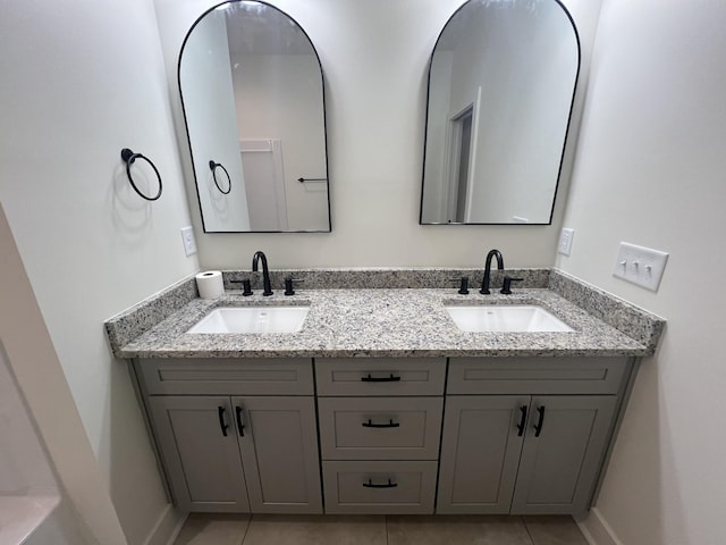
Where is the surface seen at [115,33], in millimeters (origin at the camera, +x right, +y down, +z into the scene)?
(-843, -812, 979)

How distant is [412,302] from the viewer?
1.33 meters

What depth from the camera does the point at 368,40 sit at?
1.21 meters

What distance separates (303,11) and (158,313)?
4.50 feet

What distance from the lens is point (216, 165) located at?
137 centimetres

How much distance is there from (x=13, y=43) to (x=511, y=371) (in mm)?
1658

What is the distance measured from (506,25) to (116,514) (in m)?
2.34

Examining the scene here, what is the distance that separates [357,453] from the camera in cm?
112

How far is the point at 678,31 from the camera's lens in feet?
2.76

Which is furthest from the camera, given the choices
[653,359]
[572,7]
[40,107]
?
[572,7]

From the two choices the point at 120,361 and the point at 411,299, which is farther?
the point at 411,299

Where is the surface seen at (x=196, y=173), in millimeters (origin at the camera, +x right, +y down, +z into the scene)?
(-782, -467, 1355)

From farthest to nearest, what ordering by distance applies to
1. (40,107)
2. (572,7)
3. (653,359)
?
(572,7), (653,359), (40,107)

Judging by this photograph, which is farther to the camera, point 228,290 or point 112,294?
point 228,290

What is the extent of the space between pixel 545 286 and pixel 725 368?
2.49 ft

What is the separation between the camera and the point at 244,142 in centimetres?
132

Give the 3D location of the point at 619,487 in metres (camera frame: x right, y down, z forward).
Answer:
(0.96, 0.80, 1.07)

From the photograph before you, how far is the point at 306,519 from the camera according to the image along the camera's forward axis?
1290 millimetres

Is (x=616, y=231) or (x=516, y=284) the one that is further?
(x=516, y=284)

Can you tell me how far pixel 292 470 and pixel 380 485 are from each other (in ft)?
1.18

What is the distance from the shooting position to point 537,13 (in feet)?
3.91

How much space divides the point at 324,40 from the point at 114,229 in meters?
1.11

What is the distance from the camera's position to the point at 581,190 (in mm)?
1263
